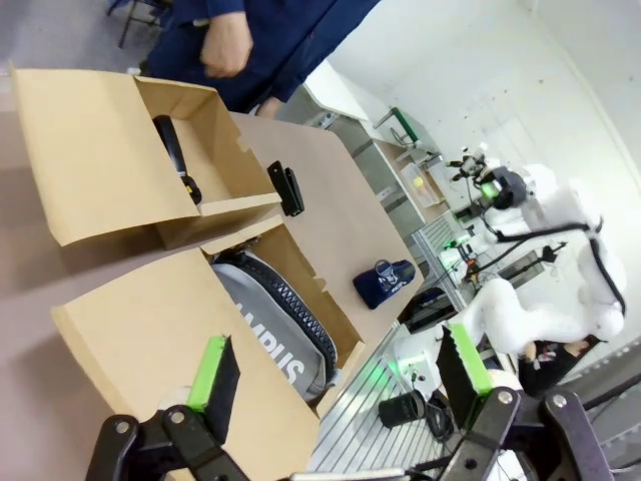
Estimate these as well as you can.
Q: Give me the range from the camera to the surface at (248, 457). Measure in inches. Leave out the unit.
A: 10.5
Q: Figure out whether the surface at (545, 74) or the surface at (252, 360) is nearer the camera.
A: surface at (252, 360)
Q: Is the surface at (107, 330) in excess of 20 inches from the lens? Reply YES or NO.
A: NO
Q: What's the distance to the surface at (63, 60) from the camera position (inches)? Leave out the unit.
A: 48.1
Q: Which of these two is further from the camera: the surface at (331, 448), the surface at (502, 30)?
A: surface at (502, 30)
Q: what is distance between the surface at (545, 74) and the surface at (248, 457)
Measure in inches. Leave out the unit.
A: 148.1
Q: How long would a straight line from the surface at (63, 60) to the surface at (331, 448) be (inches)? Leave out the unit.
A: 72.5
